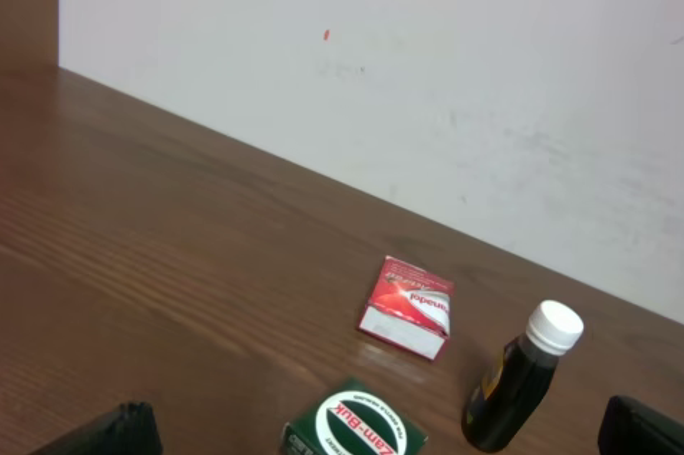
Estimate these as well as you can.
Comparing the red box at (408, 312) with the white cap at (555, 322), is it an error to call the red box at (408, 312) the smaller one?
yes

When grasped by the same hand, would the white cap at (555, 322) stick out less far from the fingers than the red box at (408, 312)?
yes

